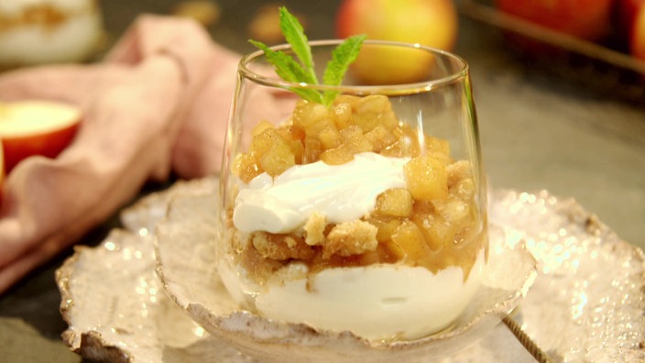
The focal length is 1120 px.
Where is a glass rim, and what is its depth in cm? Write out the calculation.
Location: (358, 87)
Opposite edges: (237, 71), (466, 71)
Apparent span = 466 - 237 = 229 px
Physical span ≈ 7.0 cm
Distance from the camera = focal length × physical span / apparent span = 1120 × 7.0 / 229 = 34.2 cm
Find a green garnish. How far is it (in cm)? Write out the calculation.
Location: (307, 60)
Opposite edges: (251, 39), (344, 77)
Apparent span = √((344 - 251)² + (77 - 39)²) = 100 px
Physical span ≈ 3.2 cm
Distance from the camera = focal length × physical span / apparent span = 1120 × 3.2 / 100 = 35.8 cm
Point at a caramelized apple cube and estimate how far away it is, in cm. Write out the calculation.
Location: (374, 113)
Opposite edges: (355, 112), (395, 115)
Apparent span = √((395 - 355)² + (115 - 112)²) = 40 px
Physical span ≈ 1.2 cm
Distance from the camera = focal length × physical span / apparent span = 1120 × 1.2 / 40 = 33.6 cm
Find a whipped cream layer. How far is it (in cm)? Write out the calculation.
Location: (317, 192)
Opposite edges: (233, 214), (409, 159)
Apparent span = √((409 - 233)² + (214 - 159)²) = 184 px
Physical span ≈ 5.4 cm
Distance from the camera = focal length × physical span / apparent span = 1120 × 5.4 / 184 = 32.9 cm
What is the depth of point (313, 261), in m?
0.331
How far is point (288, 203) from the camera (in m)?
0.329
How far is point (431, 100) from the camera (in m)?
0.344
